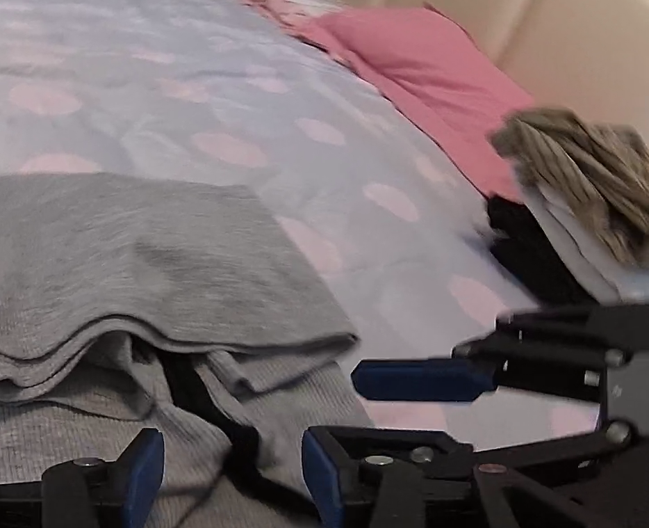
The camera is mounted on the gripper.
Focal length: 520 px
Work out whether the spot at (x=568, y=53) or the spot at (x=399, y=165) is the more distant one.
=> spot at (x=568, y=53)
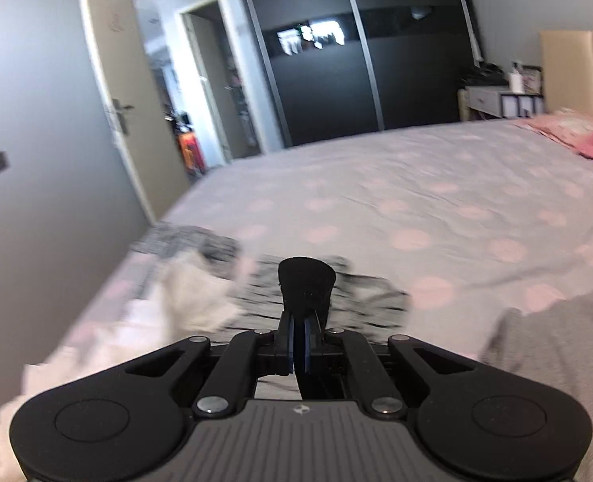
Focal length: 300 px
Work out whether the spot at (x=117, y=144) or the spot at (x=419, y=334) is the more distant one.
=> spot at (x=117, y=144)
